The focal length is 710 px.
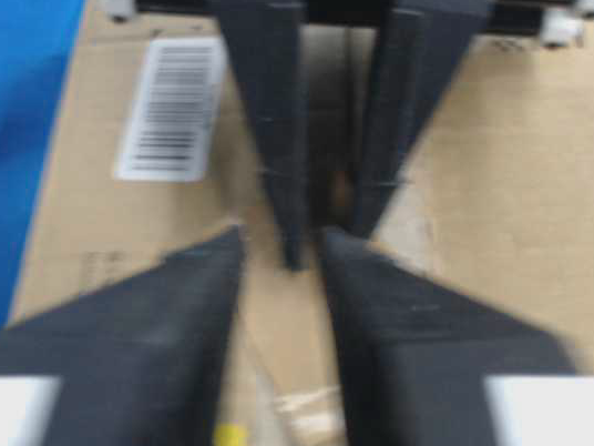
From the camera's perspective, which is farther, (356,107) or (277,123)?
(356,107)

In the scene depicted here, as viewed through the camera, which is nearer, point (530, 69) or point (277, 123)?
point (277, 123)

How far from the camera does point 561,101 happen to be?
22.8 cm

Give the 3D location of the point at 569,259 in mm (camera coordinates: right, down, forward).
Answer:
(77, 10, 202)

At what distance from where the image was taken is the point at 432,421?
0.201ft

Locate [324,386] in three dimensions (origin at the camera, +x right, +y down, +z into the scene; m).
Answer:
(0.007, 0.044, 0.190)

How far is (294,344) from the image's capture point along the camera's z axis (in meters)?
0.20

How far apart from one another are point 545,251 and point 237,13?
0.362 ft

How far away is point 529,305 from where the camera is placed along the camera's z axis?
7.71 inches

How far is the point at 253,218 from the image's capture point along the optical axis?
21.7 centimetres

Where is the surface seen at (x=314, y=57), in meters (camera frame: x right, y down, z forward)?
(0.006, -0.058, 0.247)

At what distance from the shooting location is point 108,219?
0.729ft

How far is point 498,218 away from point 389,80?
6.6 centimetres

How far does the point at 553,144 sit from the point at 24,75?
289 mm

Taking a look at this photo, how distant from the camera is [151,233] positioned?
218mm

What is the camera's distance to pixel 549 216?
20.9 centimetres

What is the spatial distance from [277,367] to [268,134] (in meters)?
0.07

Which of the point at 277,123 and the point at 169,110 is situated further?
the point at 169,110

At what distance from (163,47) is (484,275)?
14.0cm

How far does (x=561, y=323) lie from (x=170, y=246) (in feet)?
0.38

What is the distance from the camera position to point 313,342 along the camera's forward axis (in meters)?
0.20
